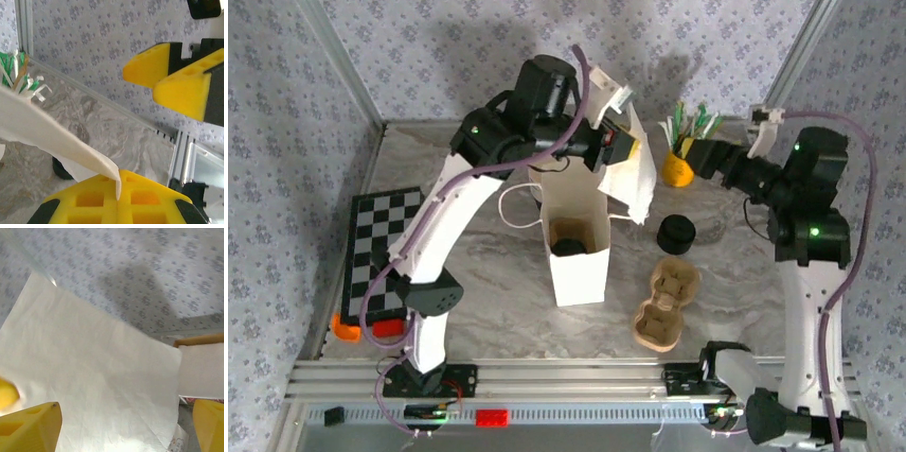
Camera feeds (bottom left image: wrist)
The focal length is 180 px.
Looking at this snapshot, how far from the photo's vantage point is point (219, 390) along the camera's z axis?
0.424 m

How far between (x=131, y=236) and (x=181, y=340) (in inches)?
14.62

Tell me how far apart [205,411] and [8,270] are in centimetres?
93.8

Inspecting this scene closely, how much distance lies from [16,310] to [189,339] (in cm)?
55.6

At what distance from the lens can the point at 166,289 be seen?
63.3 cm

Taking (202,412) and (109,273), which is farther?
(109,273)

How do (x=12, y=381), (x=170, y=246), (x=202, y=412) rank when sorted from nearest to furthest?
1. (x=202, y=412)
2. (x=12, y=381)
3. (x=170, y=246)

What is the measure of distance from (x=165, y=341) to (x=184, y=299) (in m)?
0.195

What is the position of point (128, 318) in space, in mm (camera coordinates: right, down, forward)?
(78, -102, 877)

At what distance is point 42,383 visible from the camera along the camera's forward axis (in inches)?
6.18

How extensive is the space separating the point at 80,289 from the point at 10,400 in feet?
2.595

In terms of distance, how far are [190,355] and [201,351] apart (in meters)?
0.037

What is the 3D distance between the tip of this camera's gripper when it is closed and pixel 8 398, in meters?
0.105

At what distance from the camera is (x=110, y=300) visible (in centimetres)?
83.8

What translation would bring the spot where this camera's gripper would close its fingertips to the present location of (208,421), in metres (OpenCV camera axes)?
(0.034, 0.000, -0.018)

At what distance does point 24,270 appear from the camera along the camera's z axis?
0.852m

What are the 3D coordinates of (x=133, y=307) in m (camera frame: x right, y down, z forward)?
(0.094, -0.144, 0.794)

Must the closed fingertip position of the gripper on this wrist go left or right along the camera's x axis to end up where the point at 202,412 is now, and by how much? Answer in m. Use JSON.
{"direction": "right", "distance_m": 0.034}

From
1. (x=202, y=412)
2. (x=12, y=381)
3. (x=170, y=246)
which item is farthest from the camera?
(x=170, y=246)

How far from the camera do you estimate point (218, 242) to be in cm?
44.1

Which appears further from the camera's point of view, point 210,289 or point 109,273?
point 109,273

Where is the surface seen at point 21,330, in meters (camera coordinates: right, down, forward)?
(-0.078, -0.008, 0.162)

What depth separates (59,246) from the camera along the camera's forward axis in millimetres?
732

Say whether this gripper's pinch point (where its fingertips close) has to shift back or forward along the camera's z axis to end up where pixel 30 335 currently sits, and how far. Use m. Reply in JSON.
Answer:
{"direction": "forward", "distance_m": 0.071}

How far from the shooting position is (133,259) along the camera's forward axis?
60.7cm

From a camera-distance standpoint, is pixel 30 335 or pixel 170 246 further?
pixel 170 246

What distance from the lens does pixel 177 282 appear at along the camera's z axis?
589mm
